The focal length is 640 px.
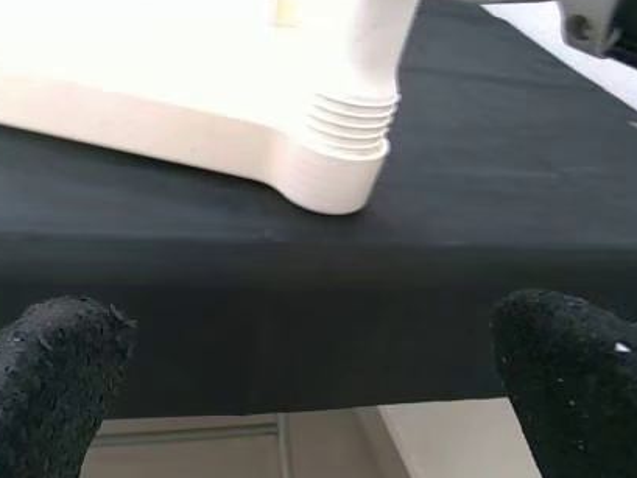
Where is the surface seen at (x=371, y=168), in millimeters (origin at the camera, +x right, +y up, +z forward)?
(23, 32, 293)

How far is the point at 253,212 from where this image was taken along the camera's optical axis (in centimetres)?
28.8

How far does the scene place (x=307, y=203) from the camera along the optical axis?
29.8 cm

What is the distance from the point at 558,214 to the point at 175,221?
0.22m

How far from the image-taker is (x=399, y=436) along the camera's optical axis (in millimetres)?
953

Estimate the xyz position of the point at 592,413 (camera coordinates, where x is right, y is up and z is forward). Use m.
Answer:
(0.033, -0.021, 0.079)

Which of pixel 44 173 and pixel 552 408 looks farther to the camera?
pixel 44 173

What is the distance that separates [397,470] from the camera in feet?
3.03

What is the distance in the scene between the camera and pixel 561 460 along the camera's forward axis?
8.4 cm

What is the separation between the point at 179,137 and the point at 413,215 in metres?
0.12

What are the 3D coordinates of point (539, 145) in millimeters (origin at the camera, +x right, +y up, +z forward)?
(151, 64, 454)

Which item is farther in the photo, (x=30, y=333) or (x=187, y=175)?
(x=187, y=175)

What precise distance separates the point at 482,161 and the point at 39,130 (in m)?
0.26

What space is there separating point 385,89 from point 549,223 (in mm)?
132

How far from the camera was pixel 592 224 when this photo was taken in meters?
0.37

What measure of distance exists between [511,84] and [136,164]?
382mm

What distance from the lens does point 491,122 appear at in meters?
0.47

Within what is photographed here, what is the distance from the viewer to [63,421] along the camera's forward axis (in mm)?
74

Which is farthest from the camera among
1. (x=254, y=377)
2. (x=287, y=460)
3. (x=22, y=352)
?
(x=287, y=460)

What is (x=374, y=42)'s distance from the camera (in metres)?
0.27

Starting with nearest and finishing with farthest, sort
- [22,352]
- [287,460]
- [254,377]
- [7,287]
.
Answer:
1. [22,352]
2. [7,287]
3. [254,377]
4. [287,460]

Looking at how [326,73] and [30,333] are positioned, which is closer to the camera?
[30,333]

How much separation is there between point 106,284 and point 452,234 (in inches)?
6.61
